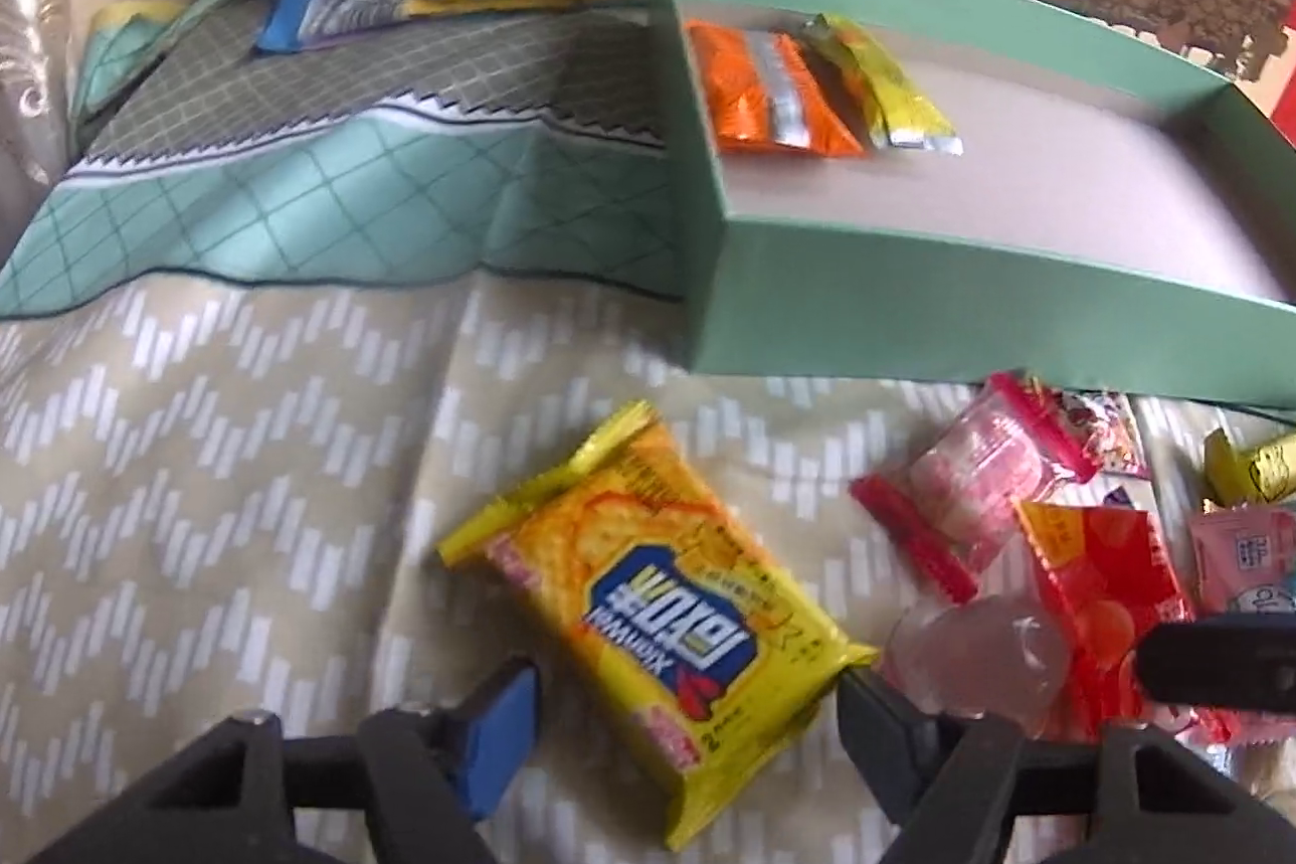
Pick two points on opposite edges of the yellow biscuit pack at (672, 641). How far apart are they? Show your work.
Physical span ~ 8.3 cm
Edges: (527, 483), (775, 753)
Span in the image = sqrt((775 - 527)**2 + (753 - 483)**2) = 367 px
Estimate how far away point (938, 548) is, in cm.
19.3
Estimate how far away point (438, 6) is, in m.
0.31
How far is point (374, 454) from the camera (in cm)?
19.4
